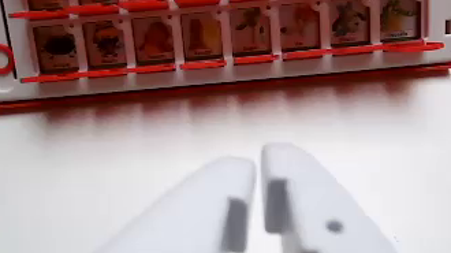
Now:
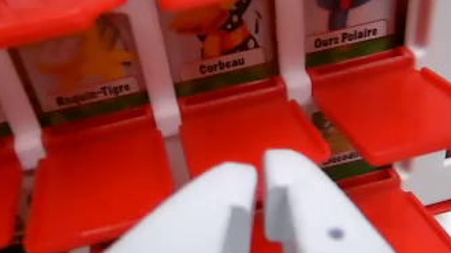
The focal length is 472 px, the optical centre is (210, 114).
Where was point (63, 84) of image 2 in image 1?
out of view
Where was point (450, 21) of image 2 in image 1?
out of view
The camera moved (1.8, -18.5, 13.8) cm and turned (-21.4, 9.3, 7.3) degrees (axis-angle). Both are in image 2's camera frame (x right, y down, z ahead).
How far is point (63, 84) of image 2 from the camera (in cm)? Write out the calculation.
Same point in image 1: out of view, so can't triangulate
Depth by eye ≈ 10.7 cm
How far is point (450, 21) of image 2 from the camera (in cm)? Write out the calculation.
Same point in image 1: out of view, so can't triangulate
Depth by eye ≈ 10.8 cm
